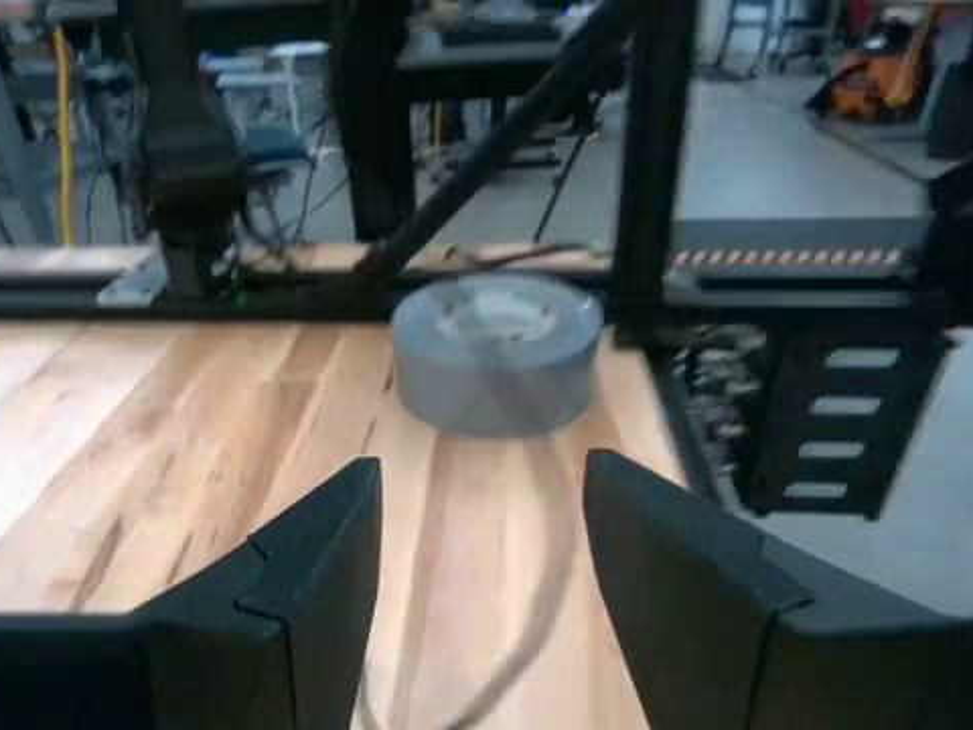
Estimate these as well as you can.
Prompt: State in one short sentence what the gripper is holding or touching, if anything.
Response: The gripper isn't holding anything.

Prompt: How far in the gripper's pointing direction does the grey tape roll seen at [497, 353] lie beyond the fingertips? Tell me briefly.
Response: About 288 mm, forward only.

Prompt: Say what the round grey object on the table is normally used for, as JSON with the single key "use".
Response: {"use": "sticking, sealing or binding things together"}

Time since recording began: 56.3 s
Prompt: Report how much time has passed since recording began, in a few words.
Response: 56.3 seconds

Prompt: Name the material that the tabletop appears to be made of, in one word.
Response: Wood

